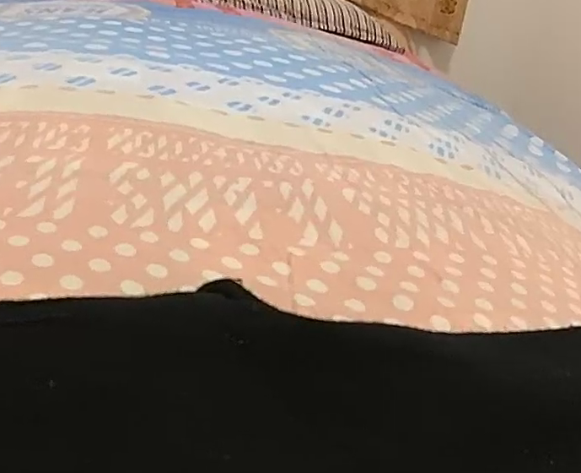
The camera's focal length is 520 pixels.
depth at the spot at pixel (x=257, y=55) - 75.2 cm.
depth at the spot at pixel (x=147, y=43) - 65.4 cm.
depth at the spot at pixel (x=215, y=24) - 98.4 cm.
depth at the spot at pixel (x=387, y=312) - 22.9 cm.
depth at the spot at pixel (x=338, y=244) - 27.8 cm.
